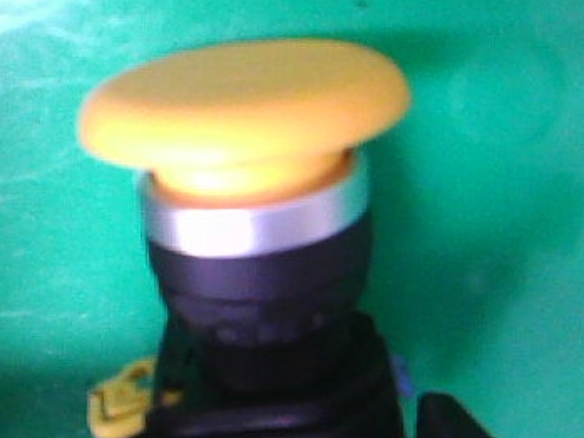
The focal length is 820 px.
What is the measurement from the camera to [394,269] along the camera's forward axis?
131 millimetres

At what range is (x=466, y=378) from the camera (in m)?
0.138

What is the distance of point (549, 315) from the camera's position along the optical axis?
13.5 centimetres

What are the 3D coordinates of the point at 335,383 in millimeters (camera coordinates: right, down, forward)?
(5, 21, 103)

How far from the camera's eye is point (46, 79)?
0.117 metres

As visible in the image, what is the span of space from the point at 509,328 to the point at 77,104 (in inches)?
3.02

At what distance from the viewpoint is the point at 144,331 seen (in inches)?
5.14

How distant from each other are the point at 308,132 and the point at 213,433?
0.039 m

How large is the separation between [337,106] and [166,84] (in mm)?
21

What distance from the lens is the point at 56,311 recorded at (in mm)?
128

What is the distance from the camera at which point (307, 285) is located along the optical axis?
0.097 m

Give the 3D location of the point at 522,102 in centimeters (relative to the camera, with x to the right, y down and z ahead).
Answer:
(3.4, -1.7, 12.3)

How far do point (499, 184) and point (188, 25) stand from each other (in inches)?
2.06

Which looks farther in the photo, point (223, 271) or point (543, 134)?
point (543, 134)

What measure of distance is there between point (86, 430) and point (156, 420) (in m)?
0.040

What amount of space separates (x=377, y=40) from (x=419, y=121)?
0.53 inches

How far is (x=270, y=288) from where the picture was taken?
9.5 cm

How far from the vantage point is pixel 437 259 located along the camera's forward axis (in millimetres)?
131

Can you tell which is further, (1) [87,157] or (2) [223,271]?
(1) [87,157]

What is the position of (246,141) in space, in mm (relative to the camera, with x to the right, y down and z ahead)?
(-5, -8, 90)
